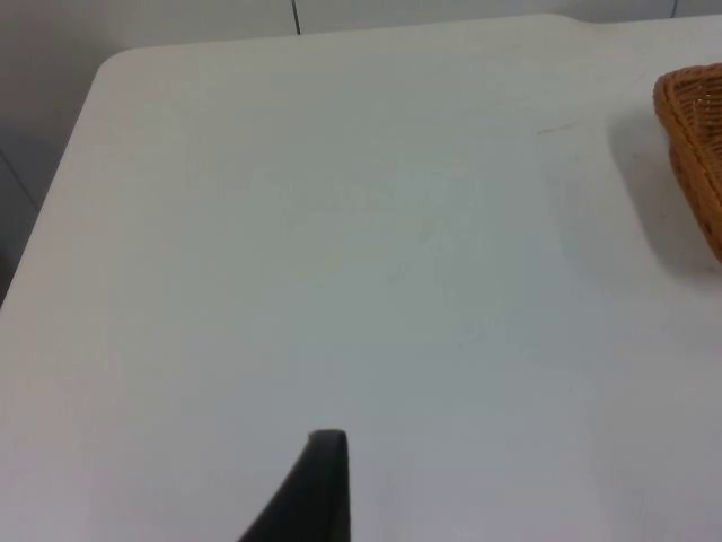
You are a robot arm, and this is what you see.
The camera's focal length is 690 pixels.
Which is closest to the camera between the spot at pixel (9, 523) and the spot at pixel (441, 200)? Answer in a sentence. Of the two, the spot at pixel (9, 523) and the spot at pixel (441, 200), the one nearest the camera is the spot at pixel (9, 523).
Need to know if the spot at pixel (534, 119) is further from the camera than the spot at pixel (163, 438). Answer yes or no. yes
Give the depth of the spot at pixel (27, 488) relative to the camera. (in m) Answer in a sentence. The spot at pixel (27, 488) lies at roughly 0.422 meters from the camera.
